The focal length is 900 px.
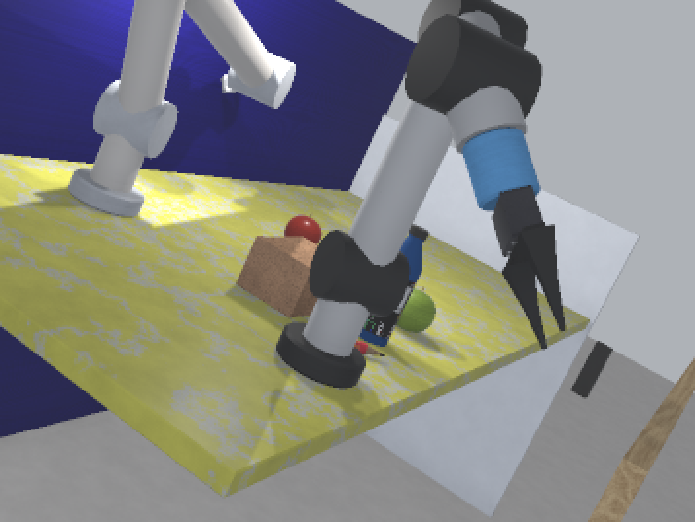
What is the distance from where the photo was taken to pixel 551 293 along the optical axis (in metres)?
0.78

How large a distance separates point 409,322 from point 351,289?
0.42 meters

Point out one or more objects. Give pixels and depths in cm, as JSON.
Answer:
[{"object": "box", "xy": [281, 273], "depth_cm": 136.5}]

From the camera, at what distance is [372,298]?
1.16 meters

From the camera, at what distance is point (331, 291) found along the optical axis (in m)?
1.14

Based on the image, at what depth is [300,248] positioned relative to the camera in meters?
1.43

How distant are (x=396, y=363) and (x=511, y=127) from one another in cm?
60.3

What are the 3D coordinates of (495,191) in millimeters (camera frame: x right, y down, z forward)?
(137, -64, 839)

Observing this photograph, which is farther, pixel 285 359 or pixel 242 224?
pixel 242 224

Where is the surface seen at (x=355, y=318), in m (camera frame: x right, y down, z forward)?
(0.010, 0.074, 1.173)

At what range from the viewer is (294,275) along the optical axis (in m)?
1.35

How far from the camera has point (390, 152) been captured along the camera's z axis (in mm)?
1134

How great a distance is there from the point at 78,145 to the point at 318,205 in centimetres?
80.5

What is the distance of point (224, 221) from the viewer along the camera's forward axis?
1.75 meters

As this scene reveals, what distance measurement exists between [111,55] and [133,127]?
265mm

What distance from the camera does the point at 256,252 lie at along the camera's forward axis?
1.38 m
